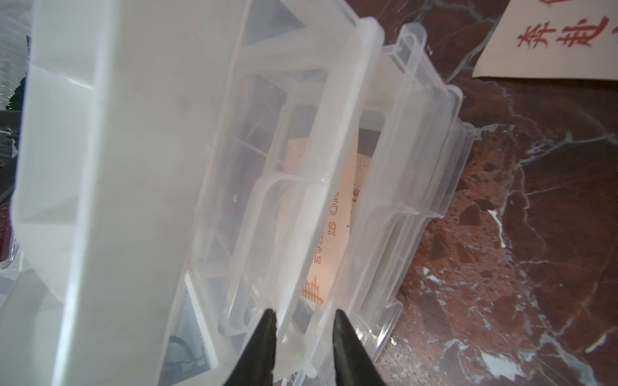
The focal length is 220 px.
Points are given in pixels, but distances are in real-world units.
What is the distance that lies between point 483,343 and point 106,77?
250 millimetres

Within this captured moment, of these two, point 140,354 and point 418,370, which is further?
point 418,370

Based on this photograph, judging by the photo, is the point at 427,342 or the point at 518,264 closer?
the point at 518,264

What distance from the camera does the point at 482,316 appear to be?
16.4 centimetres

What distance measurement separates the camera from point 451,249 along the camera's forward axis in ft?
0.604

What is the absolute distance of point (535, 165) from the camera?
0.505 feet

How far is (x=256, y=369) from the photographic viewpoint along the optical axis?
64 mm

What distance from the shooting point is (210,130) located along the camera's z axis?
68 millimetres

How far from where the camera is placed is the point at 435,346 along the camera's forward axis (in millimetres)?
184

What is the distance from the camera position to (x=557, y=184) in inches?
5.72

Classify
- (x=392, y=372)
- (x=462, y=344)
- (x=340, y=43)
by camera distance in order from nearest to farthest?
(x=340, y=43) < (x=462, y=344) < (x=392, y=372)

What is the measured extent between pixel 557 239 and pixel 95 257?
24.0 centimetres

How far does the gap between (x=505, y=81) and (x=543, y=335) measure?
0.173 metres

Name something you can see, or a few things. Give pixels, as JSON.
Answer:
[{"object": "drawer", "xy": [321, 206]}]

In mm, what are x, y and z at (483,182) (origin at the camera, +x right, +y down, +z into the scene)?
(146, -9, 174)

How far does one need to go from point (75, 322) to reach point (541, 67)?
0.929ft

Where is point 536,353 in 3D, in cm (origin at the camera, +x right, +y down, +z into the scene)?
(15.5, 9.8, 14.3)

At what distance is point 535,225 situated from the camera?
0.150 meters
